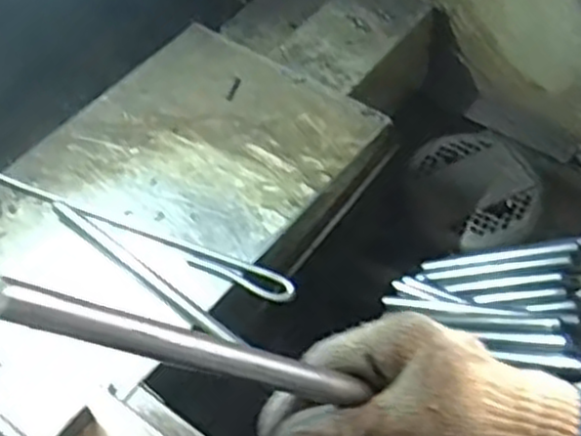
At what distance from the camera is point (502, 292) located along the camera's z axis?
0.813 meters

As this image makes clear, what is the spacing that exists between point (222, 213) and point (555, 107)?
1.703 ft

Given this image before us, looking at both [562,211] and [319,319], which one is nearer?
[319,319]

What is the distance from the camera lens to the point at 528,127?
1.072 meters

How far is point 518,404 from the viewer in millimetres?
368

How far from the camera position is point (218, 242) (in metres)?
0.754

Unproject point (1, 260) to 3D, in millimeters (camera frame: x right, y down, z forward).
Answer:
(-279, 41, 751)

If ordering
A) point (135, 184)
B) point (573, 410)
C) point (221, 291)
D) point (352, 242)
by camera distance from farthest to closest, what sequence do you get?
point (352, 242)
point (135, 184)
point (221, 291)
point (573, 410)

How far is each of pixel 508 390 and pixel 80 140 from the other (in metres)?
0.607

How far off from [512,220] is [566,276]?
0.514ft

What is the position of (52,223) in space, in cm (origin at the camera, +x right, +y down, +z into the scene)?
(-23.4, 0.5, 76.6)

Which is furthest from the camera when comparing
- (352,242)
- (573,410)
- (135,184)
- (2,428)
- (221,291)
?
(352,242)

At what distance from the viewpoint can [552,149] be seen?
1071mm

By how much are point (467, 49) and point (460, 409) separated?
0.804 meters

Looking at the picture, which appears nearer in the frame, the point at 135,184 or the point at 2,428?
the point at 2,428

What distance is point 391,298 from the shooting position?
2.776 ft

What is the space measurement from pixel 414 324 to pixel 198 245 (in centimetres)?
39.8

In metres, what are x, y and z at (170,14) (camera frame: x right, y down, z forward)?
(-0.188, -0.319, 1.214)

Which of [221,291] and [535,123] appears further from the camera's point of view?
[535,123]

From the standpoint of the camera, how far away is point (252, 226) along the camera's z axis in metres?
0.766

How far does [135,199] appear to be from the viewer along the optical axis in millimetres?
789

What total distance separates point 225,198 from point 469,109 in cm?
49.8

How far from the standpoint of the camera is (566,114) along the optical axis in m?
1.038
